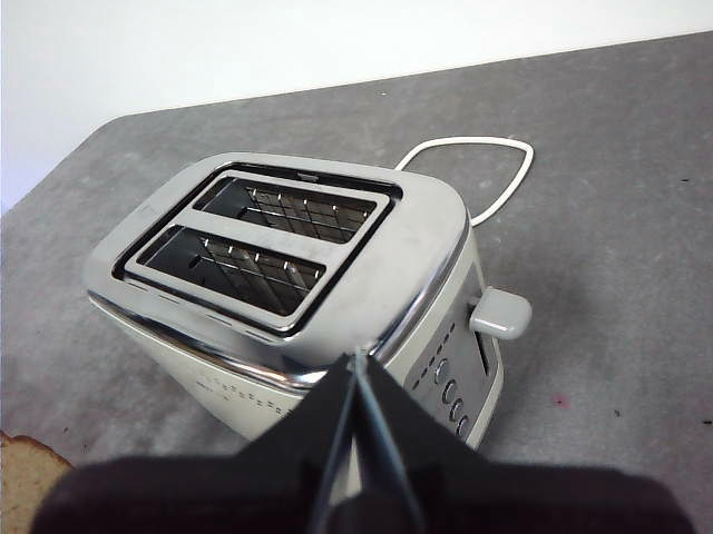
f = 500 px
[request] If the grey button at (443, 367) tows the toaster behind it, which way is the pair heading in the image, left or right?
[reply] Right
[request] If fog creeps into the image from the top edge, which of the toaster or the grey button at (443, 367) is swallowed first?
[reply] The toaster
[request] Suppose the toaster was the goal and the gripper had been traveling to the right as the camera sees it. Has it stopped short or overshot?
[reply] Overshot
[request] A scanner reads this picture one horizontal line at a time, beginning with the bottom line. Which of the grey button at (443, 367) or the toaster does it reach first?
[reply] The grey button
